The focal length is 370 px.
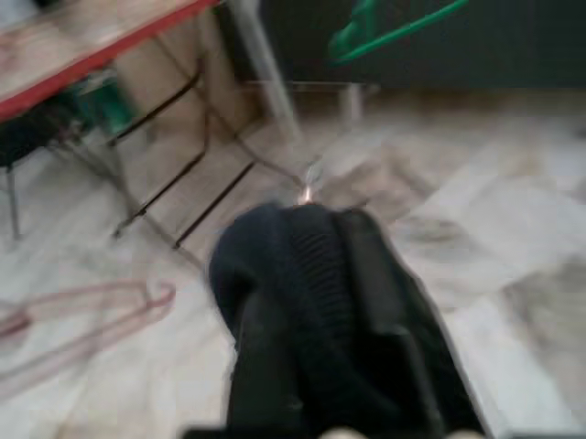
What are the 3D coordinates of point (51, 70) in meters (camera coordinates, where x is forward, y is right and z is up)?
(0.483, -0.316, 0.187)

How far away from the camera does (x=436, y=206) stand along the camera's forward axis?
3.357 ft

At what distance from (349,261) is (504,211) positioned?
1026 mm

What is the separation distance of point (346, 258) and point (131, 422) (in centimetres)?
96.1

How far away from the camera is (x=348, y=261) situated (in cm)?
6.8

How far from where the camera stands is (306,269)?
6.7 centimetres

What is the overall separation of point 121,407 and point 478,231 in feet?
3.153

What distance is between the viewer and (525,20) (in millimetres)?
1033

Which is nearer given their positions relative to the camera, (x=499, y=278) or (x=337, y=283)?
(x=337, y=283)

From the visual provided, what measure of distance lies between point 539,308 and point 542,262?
0.111 meters

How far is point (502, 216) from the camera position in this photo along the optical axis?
0.937 meters

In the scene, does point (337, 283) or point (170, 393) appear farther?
point (170, 393)

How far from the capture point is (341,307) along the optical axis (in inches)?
2.46

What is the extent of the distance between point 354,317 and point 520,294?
0.925 metres

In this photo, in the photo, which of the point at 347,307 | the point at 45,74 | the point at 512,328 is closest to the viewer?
the point at 347,307

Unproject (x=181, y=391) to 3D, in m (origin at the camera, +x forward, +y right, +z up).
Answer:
(0.843, -0.254, -0.411)

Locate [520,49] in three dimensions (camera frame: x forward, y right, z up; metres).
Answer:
(1.093, 0.680, 0.488)

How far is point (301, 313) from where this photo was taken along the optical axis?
6.3 cm

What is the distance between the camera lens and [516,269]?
0.850m

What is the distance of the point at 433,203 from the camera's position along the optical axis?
3.388 feet

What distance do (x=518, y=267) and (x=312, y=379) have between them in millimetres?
952

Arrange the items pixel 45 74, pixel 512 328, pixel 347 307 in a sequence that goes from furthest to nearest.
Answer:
pixel 512 328, pixel 45 74, pixel 347 307

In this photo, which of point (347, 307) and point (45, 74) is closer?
point (347, 307)
